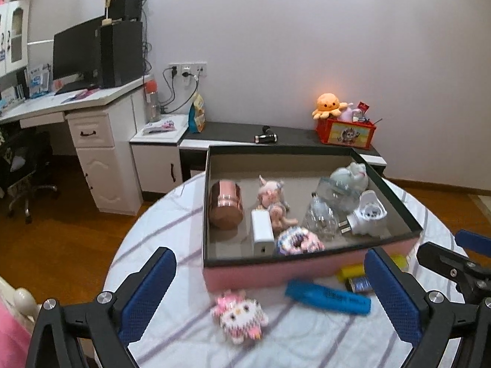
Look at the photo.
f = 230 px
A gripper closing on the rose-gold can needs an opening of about 0.04 meters.
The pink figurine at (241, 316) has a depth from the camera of 0.18 meters.
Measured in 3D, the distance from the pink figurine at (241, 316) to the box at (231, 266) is 0.05 meters.
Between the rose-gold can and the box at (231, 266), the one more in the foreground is the box.
